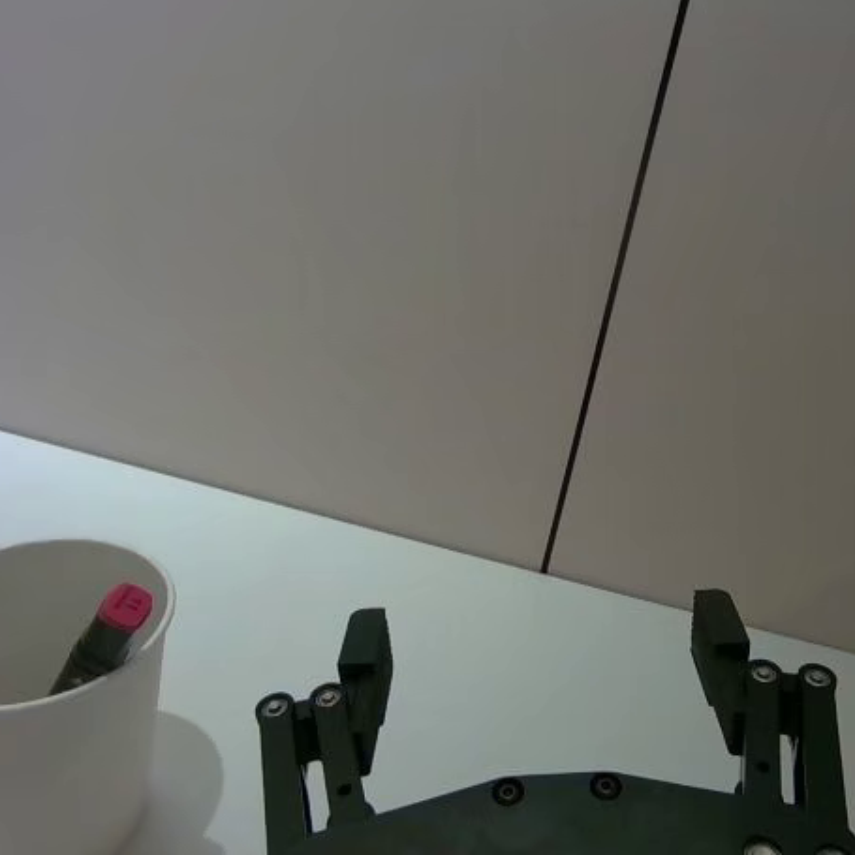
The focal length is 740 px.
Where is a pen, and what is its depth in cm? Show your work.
Pixel: (124, 609)
Edge pixels: (83, 631), (125, 658)
Apparent size = sqrt((125 - 83)^2 + (658 - 631)^2) = 50 px
Real size ≈ 1.6 cm
Depth = focal length * real size / apparent size = 740 * 1.6 / 50 = 23.7 cm
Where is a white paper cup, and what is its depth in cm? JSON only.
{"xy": [36, 771], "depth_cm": 24.9}
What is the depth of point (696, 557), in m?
0.504
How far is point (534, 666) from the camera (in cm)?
44.8
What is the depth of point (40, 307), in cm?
50.1
